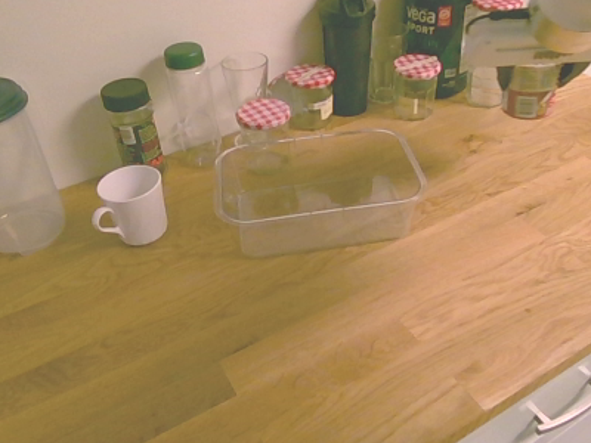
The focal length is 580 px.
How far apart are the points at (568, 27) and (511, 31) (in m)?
0.068
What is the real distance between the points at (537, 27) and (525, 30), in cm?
1.6
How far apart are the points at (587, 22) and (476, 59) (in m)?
0.147
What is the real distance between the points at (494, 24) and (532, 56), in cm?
7.8
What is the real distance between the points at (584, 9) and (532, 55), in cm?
13.4
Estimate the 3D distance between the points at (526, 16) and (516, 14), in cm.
1.2
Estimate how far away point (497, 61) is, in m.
0.701
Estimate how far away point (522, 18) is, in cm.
63.0
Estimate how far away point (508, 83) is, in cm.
77.9
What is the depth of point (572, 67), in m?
0.730
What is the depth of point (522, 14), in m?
0.625
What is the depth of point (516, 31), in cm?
63.9
